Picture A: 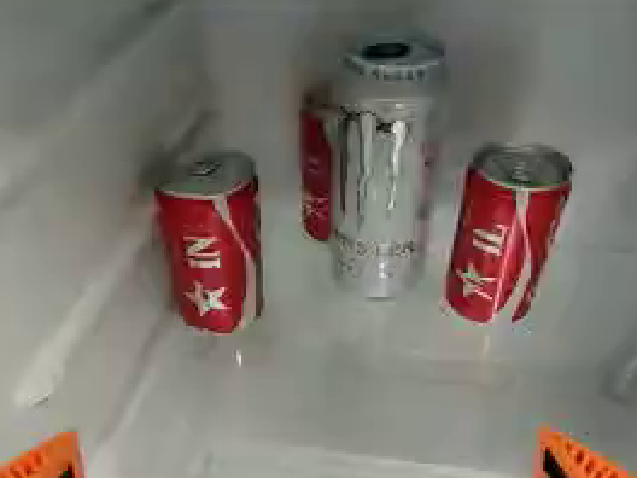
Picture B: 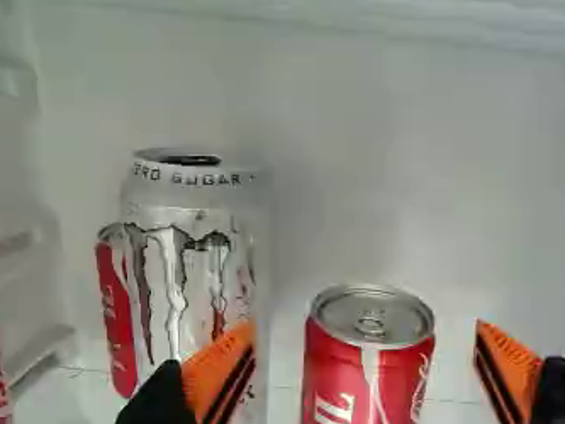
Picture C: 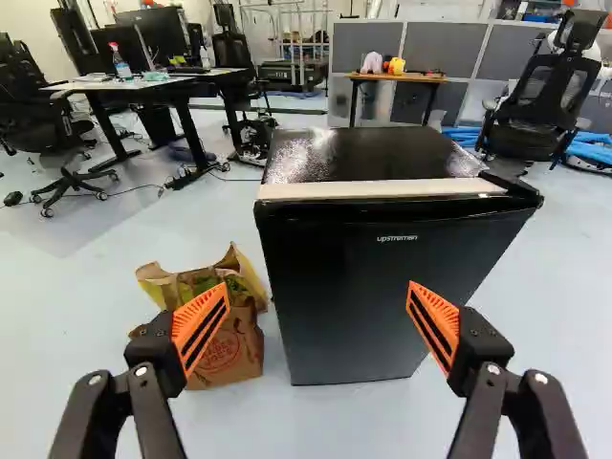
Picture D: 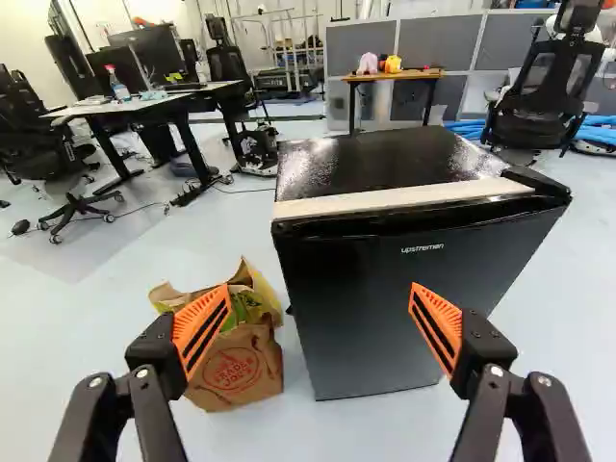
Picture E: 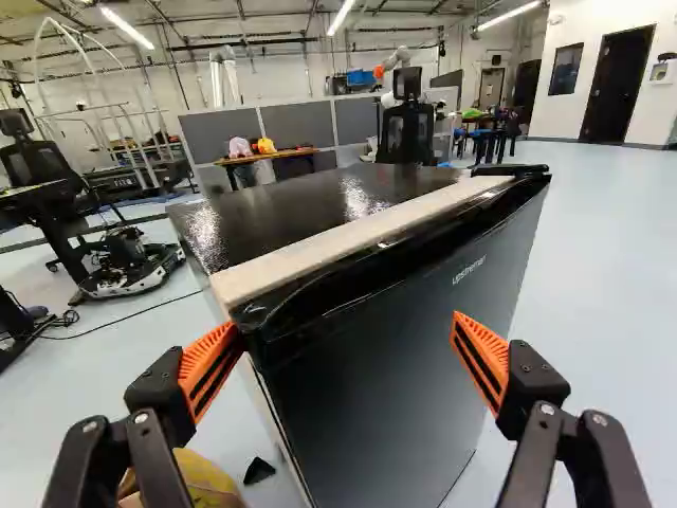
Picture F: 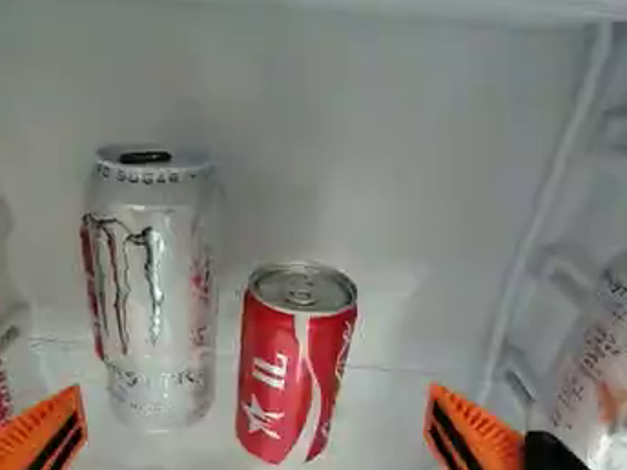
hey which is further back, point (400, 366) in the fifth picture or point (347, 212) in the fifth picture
Point (347, 212) in the fifth picture sits farther back.

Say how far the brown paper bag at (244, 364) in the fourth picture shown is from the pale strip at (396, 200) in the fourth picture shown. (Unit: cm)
I get 72.1 cm.

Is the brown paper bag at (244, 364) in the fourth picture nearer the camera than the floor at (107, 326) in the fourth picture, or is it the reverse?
The brown paper bag, I think.

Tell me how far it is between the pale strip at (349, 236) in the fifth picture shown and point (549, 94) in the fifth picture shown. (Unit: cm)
They're about 814.7 cm apart.

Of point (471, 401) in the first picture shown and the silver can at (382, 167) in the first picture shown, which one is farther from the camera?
Looks like point (471, 401) in the first picture shown.

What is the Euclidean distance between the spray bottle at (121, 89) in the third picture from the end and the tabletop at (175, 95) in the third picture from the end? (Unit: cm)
It comes to 45.8 cm.

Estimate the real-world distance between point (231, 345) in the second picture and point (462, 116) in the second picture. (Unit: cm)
That's roughly 17.9 cm.

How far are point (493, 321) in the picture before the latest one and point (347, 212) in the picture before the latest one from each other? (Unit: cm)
Around 29.9 cm, point to point.

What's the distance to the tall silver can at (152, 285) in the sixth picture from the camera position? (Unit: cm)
It's roughly 19.5 cm from the lens.

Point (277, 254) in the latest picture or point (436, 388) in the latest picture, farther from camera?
point (277, 254) in the latest picture

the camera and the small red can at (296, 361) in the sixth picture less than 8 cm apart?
no

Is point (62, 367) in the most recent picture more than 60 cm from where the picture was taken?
no

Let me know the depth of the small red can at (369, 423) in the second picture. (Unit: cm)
Close to 15.1 cm.

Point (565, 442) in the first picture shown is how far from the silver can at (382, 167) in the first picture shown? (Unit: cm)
Approximately 20.3 cm.

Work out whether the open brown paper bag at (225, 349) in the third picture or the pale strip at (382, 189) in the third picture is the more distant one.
The open brown paper bag is the farther one.

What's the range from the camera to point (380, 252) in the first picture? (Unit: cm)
I'd estimate 36.9 cm.

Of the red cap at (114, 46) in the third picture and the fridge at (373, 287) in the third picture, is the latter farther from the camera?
no

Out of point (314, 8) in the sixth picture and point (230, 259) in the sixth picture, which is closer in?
Point (314, 8) in the sixth picture is the nearer one.

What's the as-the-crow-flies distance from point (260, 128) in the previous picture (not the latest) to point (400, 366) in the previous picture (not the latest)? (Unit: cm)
roughly 287.5 cm

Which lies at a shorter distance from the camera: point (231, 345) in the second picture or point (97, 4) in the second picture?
The nearer one is point (231, 345) in the second picture.

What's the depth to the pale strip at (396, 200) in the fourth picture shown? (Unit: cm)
Approximately 35.7 cm.

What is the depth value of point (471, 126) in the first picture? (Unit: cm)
I'd estimate 42.2 cm.

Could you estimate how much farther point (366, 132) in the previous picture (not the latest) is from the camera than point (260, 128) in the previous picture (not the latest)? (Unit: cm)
Roughly 52.5 cm farther from the camera.

